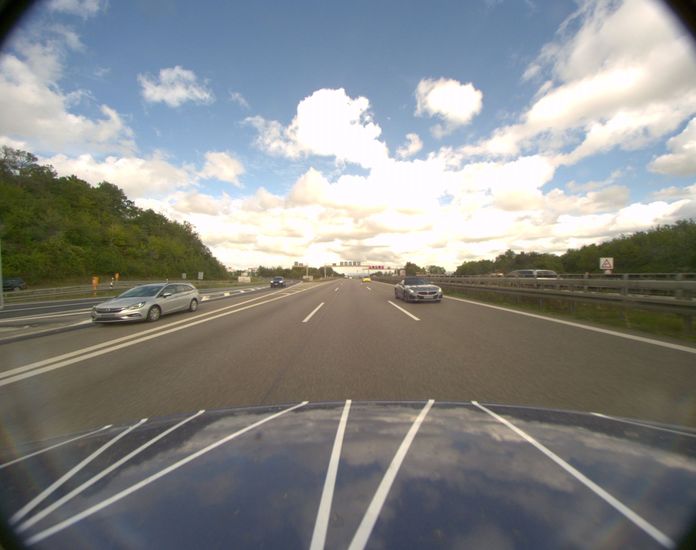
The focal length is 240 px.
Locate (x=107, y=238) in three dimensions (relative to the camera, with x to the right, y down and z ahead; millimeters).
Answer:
(-49066, -8016, 49564)

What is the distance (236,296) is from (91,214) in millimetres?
45856

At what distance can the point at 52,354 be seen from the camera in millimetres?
5938

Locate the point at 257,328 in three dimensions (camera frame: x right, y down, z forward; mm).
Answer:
(-2995, 1663, 8000)

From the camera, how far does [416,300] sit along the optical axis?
14.6 meters

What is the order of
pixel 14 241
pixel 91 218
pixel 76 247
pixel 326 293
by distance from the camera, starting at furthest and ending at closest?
pixel 91 218, pixel 76 247, pixel 14 241, pixel 326 293

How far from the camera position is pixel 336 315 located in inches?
409

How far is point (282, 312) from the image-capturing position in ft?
37.9

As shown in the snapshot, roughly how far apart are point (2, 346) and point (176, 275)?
217 feet

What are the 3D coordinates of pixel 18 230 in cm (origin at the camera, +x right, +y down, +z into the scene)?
(-4425, -627, 3265)

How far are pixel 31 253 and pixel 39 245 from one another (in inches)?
96.8

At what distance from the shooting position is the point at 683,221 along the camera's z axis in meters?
62.6

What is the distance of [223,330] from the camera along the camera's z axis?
314 inches

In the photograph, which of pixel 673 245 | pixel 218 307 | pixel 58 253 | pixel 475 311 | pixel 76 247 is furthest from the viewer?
pixel 673 245

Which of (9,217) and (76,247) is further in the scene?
(76,247)

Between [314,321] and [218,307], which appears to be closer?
[314,321]

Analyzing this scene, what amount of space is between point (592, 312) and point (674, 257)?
8318 centimetres

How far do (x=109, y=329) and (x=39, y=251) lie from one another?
1698 inches

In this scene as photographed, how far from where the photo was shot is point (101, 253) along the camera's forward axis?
4448 cm

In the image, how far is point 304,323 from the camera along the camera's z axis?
8.69 meters

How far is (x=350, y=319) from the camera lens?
8.92 m

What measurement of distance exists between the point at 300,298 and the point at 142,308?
1045cm

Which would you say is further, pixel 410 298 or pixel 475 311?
pixel 410 298
